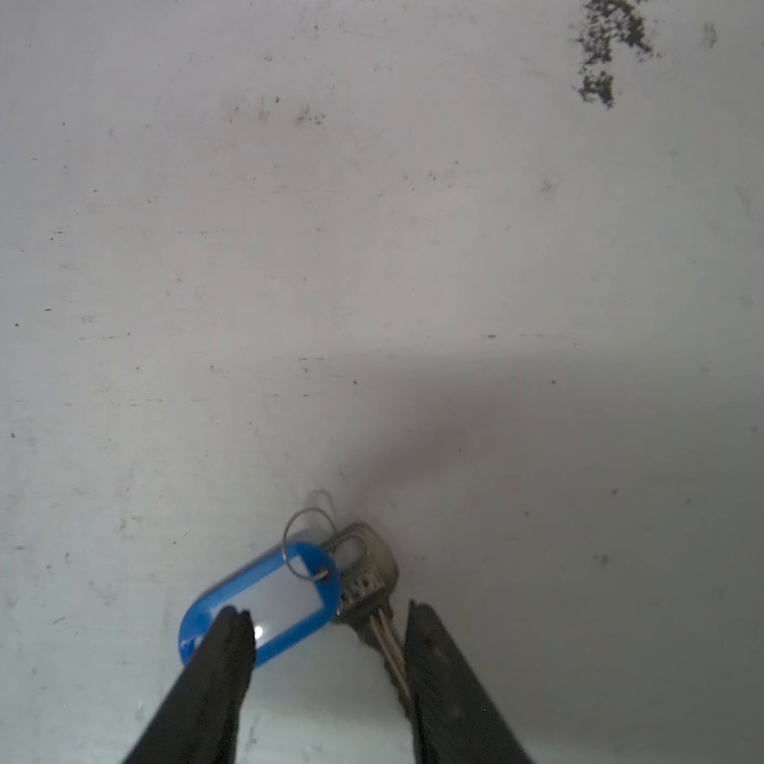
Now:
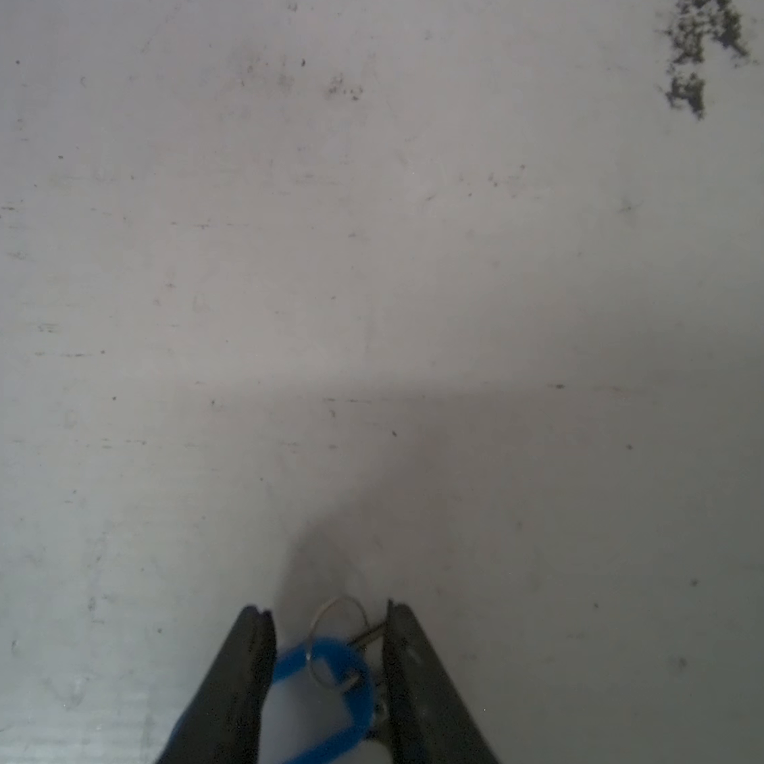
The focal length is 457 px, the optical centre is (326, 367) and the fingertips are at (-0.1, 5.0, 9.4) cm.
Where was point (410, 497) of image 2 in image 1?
[368, 431]
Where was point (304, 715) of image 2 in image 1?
[284, 600]
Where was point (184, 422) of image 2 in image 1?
[190, 383]
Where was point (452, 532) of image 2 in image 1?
[404, 458]
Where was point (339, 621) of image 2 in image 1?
[312, 530]
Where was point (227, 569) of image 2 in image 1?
[224, 494]
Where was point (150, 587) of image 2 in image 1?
[167, 509]
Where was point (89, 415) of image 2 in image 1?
[119, 382]
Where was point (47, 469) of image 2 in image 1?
[89, 424]
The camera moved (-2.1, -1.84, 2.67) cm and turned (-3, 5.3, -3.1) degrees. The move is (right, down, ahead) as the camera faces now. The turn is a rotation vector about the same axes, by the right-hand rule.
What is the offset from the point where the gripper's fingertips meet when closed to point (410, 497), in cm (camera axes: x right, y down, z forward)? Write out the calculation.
In image 1: (368, 431)
Lens distortion: small
With the camera's turn undone = (368, 431) rotated by (3, -5.3, 3.1) degrees = (323, 408)
Shift in y = 408 - 497 = -89 px
Pixels from centre = 408 - 367 = 41 px
Depth = (focal length * move down - pixels from centre * move ahead) / shift = (457 * (-1.84) - 41 * 2.67) / (-89) = (-840.88 - 109.47) / (-89) = -950.35 / (-89) = 10.7 cm
Right of the camera ~ 2.0 cm
Down from the camera ~ 2.8 cm
Offset = (right, down, depth) - fingertips = (2.0, 2.8, 10.7) - (-0.1, 5.0, 9.4) = (2.1, -2.2, 1.3) cm
Between the fingers? no
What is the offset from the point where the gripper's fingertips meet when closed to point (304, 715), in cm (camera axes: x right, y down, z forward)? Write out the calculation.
In image 1: (284, 600)
Lens distortion: small
With the camera's turn undone = (284, 600) rotated by (3, -5.3, 3.1) degrees = (231, 570)
Shift in y = 570 - 715 = -145 px
Pixels from centre = 570 - 367 = 203 px
Depth = (focal length * move down - pixels from centre * move ahead) / shift = (457 * (-1.84) - 203 * 2.67) / (-145) = (-840.88 - 542.01) / (-145) = -1382.89 / (-145) = 9.5 cm
Right of the camera ~ -0.5 cm
Down from the camera ~ 6.8 cm
Offset = (right, down, depth) - fingertips = (-0.5, 6.8, 9.5) - (-0.1, 5.0, 9.4) = (-0.4, 1.8, 0.1) cm
Between the fingers? maybe
